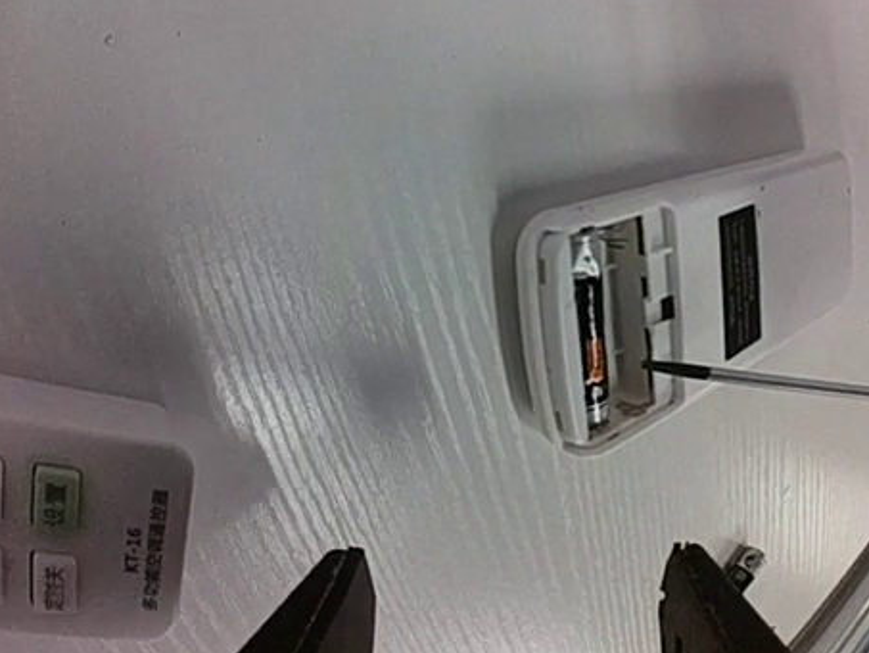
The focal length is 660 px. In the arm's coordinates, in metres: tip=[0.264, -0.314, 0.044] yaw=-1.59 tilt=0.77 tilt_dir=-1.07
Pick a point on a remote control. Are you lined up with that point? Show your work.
Remote control: pixel (687, 287)
Going straight down, the gripper lands at: (387, 496)
Error right in the picture ~ 0.066 m
Error up in the picture ~ 0.038 m
Picture right, in the arm's axes = (cos(yaw), sin(yaw)) = (cos(-1.59), sin(-1.59)) = (-0.019, -1.000)
Picture up, in the arm's axes = (-sin(yaw), cos(yaw)) = (1.000, -0.019)
Move = error right * picture right + error up * picture up = 0.066 * (-0.019, -1.000) + 0.038 * (1.000, -0.019) = (0.037, -0.067) m
Goal = tip + move = (0.264, -0.314) + (0.037, -0.067) = (0.301, -0.381) m
Length of the move = sqrt(0.037**2 + (-0.067)**2) = 0.077 m
Lined up (within 0.02 m)? 0.077 >= 0.02, so no
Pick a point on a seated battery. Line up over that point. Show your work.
Seated battery: pixel (589, 344)
Going straight down, the gripper lands at: (387, 496)
Error right in the picture ~ 0.038 m
Error up in the picture ~ 0.029 m
Picture right, in the arm's axes = (cos(yaw), sin(yaw)) = (cos(-1.59), sin(-1.59)) = (-0.019, -1.000)
Picture up, in the arm's axes = (-sin(yaw), cos(yaw)) = (1.000, -0.019)
Move = error right * picture right + error up * picture up = 0.038 * (-0.019, -1.000) + 0.029 * (1.000, -0.019) = (0.028, -0.039) m
Goal = tip + move = (0.264, -0.314) + (0.028, -0.039) = (0.292, -0.353) m
Length of the move = sqrt(0.028**2 + (-0.039)**2) = 0.048 m
Lined up to begin with (within 0.02 m)? 0.048 >= 0.02, so no
